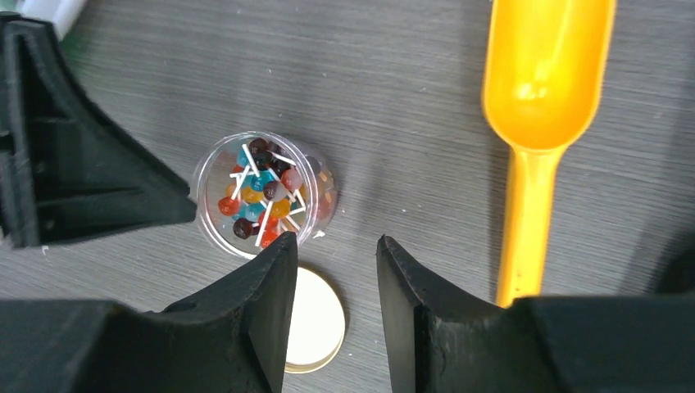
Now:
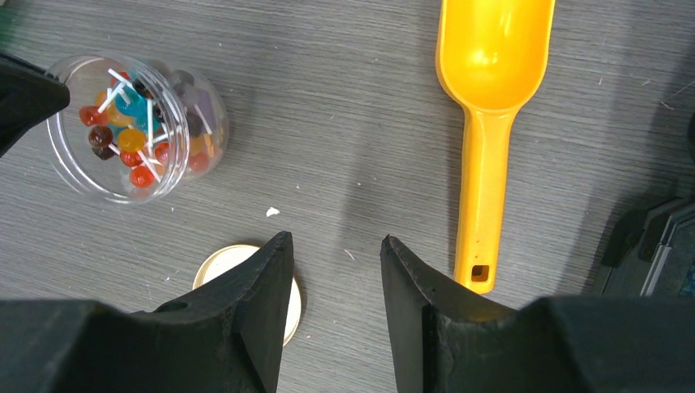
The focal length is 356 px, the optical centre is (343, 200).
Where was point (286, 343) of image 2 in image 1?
[330, 359]
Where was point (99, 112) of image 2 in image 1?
moved
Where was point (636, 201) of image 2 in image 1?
[693, 239]
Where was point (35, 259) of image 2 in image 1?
[96, 268]
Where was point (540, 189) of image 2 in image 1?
[589, 222]
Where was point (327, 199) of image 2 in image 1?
[372, 224]
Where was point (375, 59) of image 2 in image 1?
[423, 88]
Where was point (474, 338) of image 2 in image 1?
on the gripper
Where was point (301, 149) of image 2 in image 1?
[347, 174]
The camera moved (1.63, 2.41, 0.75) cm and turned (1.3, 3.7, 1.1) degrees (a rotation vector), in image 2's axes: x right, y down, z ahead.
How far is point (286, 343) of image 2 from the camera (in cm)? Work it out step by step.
Same point in image 1: (330, 359)
Lens distortion: small
Without the rotation = (330, 359) rotated by (-1.3, -3.7, -1.1) degrees = (310, 370)
Disparity in y = 370 - 343 = 27 px
Pixels from centre = 370 - 200 = 170 px
Depth = (focal length * move down - pixels from centre * move ahead) / disparity = (356 * 2.41 - 170 * 0.75) / 27 = (857.96 - 127.5) / 27 = 730.46 / 27 = 27.1 cm
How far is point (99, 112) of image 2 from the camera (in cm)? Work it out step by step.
Same point in image 1: it moved, so can't triangulate
Depth by eye ~ 20.4 cm
